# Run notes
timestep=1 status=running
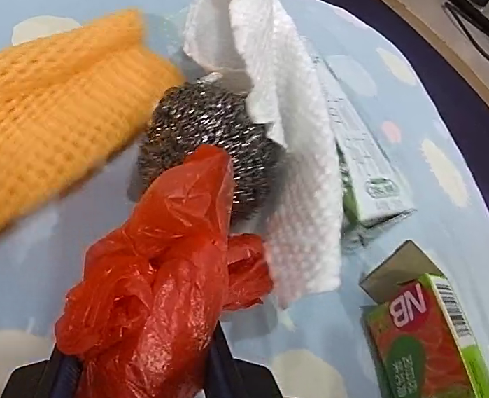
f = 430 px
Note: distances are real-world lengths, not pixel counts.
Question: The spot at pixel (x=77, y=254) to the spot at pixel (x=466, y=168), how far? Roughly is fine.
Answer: roughly 35 cm

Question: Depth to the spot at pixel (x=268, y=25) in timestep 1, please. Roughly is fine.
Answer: roughly 16 cm

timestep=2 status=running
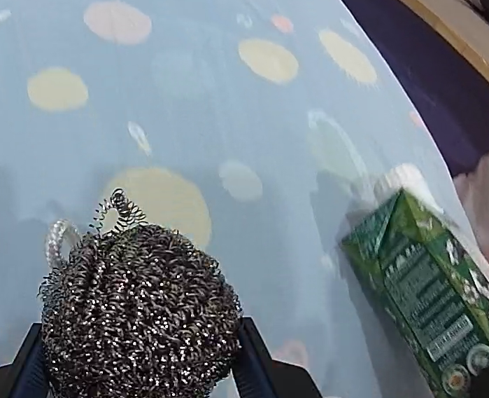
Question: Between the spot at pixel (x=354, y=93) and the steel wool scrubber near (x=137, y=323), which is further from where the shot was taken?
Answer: the spot at pixel (x=354, y=93)

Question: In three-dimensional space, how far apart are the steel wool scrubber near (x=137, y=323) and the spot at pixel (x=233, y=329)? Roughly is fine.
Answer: roughly 3 cm

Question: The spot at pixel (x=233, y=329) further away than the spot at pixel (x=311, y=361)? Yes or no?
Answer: no

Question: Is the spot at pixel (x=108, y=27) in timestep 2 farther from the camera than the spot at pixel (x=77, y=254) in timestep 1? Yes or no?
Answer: yes

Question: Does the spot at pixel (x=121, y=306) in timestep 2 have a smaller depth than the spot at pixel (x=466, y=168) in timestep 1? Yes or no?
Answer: yes

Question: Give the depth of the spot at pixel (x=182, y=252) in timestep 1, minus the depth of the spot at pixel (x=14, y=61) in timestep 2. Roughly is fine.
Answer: -10 cm

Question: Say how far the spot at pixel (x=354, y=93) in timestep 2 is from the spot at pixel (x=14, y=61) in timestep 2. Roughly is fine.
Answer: roughly 24 cm

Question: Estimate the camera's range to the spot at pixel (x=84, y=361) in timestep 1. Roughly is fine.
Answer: roughly 9 cm

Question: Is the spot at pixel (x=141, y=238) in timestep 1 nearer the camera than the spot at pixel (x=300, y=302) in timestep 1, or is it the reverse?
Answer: the spot at pixel (x=141, y=238) in timestep 1

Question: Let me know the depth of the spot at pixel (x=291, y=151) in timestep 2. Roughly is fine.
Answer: roughly 25 cm

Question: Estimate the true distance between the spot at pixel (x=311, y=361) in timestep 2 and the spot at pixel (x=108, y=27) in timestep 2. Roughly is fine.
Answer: roughly 23 cm

